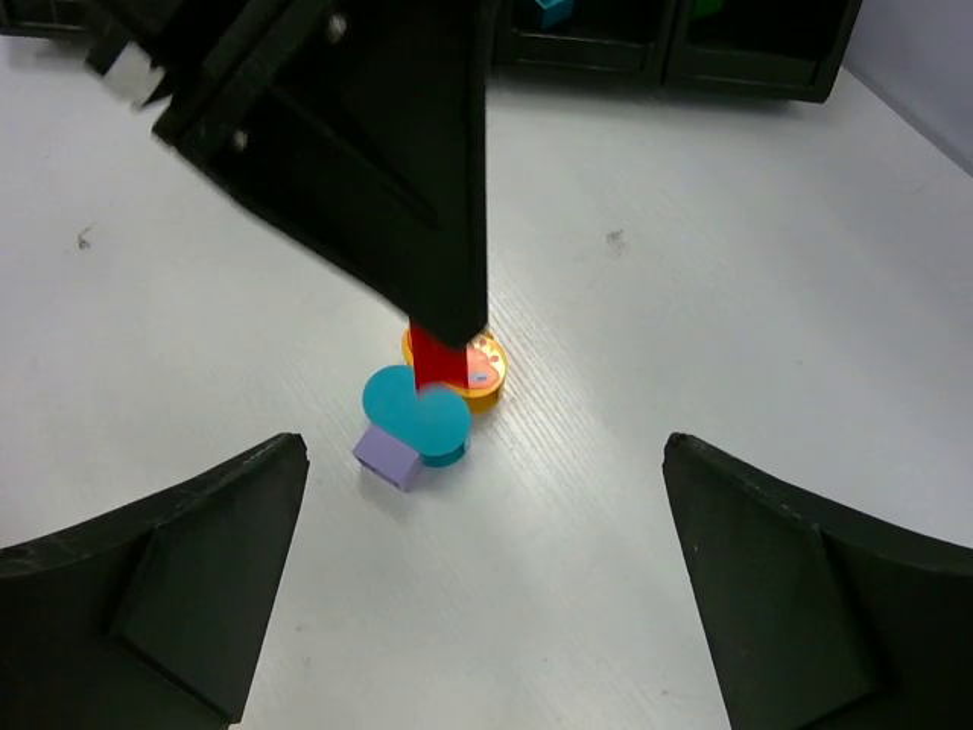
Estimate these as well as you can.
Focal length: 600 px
Operator: How wide must the gripper open to fit around the lilac brick, in inches? Answer in JSON.
Robot: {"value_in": 0.8}
Operator: What's the real length of the lilac brick, longest dimension, in inches? Answer in JSON.
Robot: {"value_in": 1.4}
